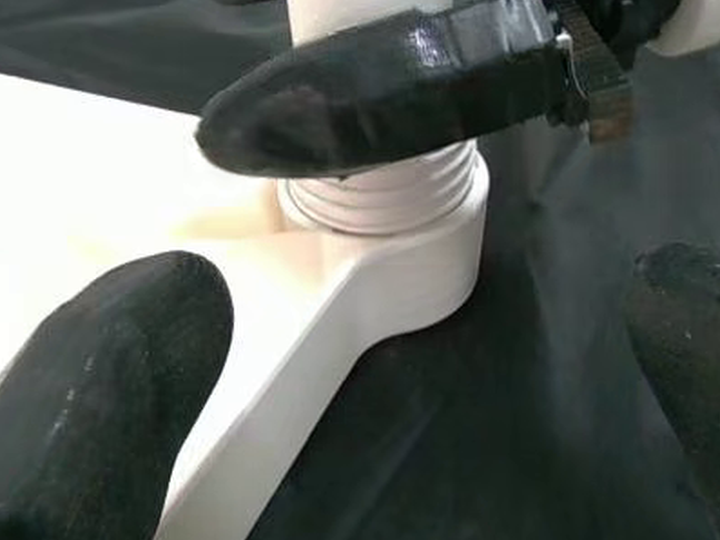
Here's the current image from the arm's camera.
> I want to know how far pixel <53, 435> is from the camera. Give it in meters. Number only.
0.061
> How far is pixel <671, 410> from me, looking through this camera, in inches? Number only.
3.5
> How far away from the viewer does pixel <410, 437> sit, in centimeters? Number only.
19.1
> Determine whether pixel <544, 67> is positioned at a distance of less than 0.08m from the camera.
no
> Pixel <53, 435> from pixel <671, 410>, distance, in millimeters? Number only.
70
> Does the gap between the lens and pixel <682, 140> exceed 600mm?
no
